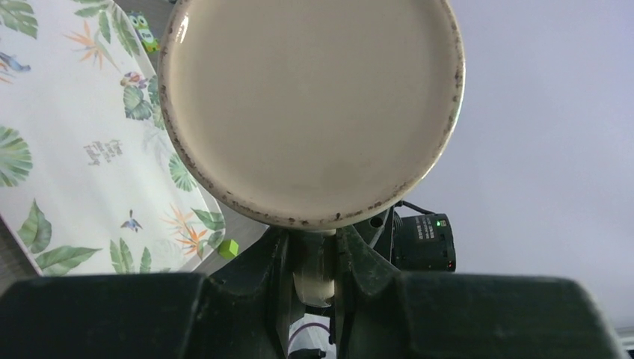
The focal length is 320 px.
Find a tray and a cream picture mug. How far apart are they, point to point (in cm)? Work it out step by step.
Tray: at (106, 212), depth: about 41.1 cm
Cream picture mug: at (311, 86), depth: about 8.3 cm
Offset in the image plane: about 27.6 cm
Depth offset = 41.1 - 8.3 = 32.8 cm
Straight-line distance = sqrt(offset in the image plane^2 + depth offset^2) = sqrt(27.6^2 + 32.8^2) = 42.9 cm
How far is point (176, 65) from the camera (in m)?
0.08
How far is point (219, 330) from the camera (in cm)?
4.0
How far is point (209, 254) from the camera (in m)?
0.58
